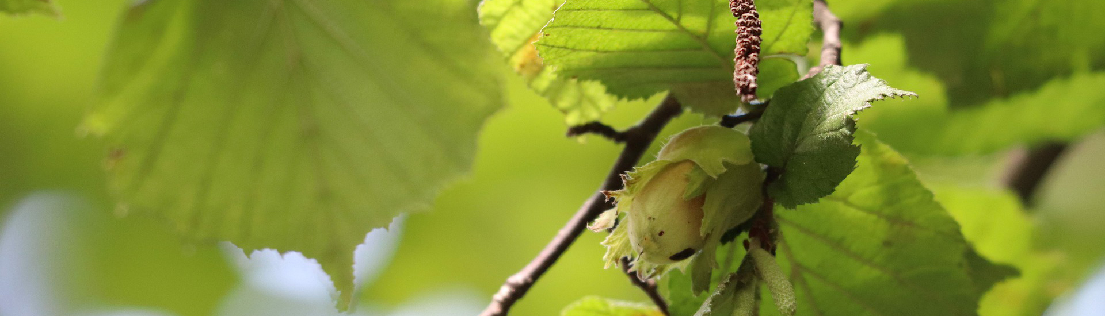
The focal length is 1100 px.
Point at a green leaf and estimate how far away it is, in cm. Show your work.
Position in the image: (815, 131)
Opposite edges: (770, 193), (864, 64)
Apparent size = sqrt((864 - 770)^2 + (193 - 64)^2) = 160 px
Real size: about 2.5 cm
Distance = focal length * real size / apparent size = 1100 * 2.5 / 160 = 17.2 cm
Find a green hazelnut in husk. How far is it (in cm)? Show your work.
Position in the image: (683, 201)
Opposite edges: (608, 265), (749, 143)
Apparent size = sqrt((749 - 608)^2 + (265 - 143)^2) = 186 px
Real size: about 3.1 cm
Distance = focal length * real size / apparent size = 1100 * 3.1 / 186 = 18.3 cm
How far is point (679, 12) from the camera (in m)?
0.186
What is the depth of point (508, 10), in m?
0.224
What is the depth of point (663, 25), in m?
0.190
